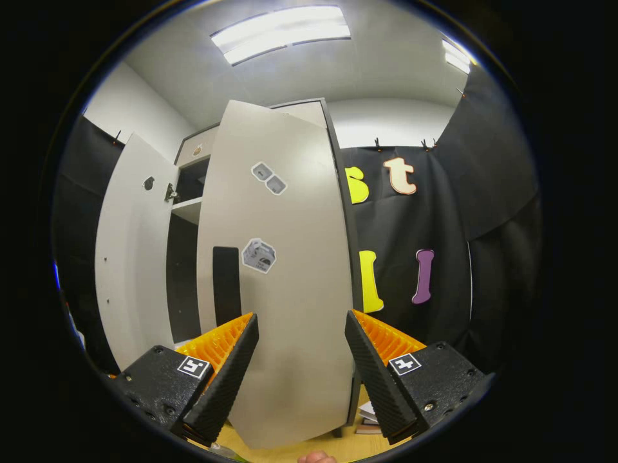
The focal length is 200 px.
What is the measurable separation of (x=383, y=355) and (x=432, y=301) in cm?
87.0

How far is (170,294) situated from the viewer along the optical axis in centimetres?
40.0

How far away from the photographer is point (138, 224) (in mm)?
323

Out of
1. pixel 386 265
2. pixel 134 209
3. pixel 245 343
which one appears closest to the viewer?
pixel 245 343

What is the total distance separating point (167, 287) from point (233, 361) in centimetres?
47.8

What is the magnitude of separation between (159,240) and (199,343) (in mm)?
459

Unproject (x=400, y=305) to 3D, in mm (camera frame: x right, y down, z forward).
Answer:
(398, 343, 701)

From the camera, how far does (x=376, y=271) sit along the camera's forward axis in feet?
2.388

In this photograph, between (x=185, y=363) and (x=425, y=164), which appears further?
(x=425, y=164)

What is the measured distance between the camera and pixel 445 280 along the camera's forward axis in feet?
2.354

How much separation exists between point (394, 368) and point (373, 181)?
0.868 metres

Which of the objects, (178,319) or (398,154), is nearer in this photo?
(178,319)

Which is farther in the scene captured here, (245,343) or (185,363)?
(245,343)

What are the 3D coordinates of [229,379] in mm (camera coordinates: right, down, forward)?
(-39, 84, 62)

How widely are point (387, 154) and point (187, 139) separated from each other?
0.921 meters

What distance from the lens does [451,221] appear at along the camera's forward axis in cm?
76.8

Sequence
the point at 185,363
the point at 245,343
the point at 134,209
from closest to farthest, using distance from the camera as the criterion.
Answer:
the point at 185,363 → the point at 245,343 → the point at 134,209

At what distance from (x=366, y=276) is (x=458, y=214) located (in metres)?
0.644

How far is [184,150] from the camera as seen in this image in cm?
51.4

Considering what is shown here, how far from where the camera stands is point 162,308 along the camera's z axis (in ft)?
1.152

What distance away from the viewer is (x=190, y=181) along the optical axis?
0.543m

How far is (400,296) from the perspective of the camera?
707 mm

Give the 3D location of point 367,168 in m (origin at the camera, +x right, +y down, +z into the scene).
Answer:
(0.277, -0.335, 0.834)
